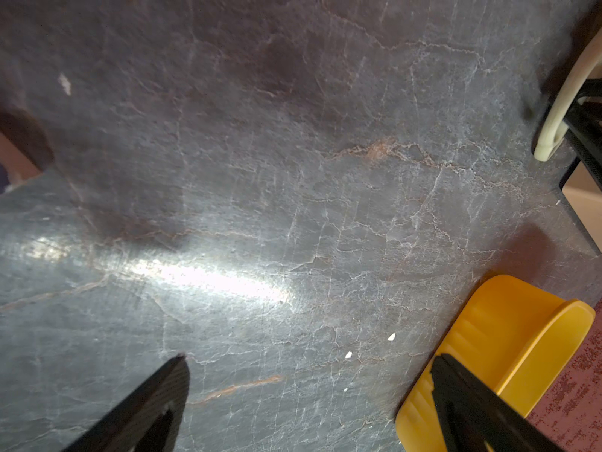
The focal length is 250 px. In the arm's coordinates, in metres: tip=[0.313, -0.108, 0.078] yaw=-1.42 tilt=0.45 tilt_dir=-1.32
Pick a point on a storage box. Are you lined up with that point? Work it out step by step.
Storage box: pixel (506, 332)
Going straight down, the gripper lands at: (260, 271)
Offset right in the image ~ 0.208 m
Offset up in the image ~ -0.094 m
Image right, in the arm's axes = (cos(yaw), sin(yaw)) = (cos(-1.42), sin(-1.42)) = (0.150, -0.989)
Image up, in the arm's axes = (-sin(yaw), cos(yaw)) = (0.989, 0.150)
Move = offset right * image right + offset up * image up = 0.208 * (0.150, -0.989) + (-0.094) * (0.989, 0.150) = (-0.062, -0.220) m
Target = tip + move = (0.313, -0.108) + (-0.062, -0.220) = (0.251, -0.328) m
Distance to move = sqrt((-0.062)**2 + (-0.220)**2) = 0.229 m
Lined up (within 0.02 m)? 0.229 >= 0.02, so no
